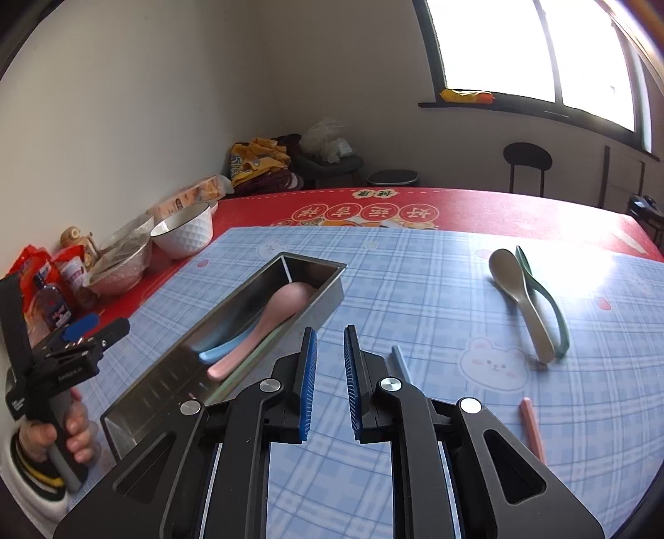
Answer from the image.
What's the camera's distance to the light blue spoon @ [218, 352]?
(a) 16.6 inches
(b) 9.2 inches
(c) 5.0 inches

(b)

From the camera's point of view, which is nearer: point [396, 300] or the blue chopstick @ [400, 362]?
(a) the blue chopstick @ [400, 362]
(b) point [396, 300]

(a)

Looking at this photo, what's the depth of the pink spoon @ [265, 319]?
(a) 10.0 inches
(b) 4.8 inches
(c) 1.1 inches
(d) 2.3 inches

(a)

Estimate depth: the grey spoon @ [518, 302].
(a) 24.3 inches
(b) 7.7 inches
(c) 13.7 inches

(b)

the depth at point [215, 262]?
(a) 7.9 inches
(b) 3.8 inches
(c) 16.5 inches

(c)

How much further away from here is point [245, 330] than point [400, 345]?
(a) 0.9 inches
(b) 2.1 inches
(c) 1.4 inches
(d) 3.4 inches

(b)

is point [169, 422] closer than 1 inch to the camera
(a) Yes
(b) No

(b)

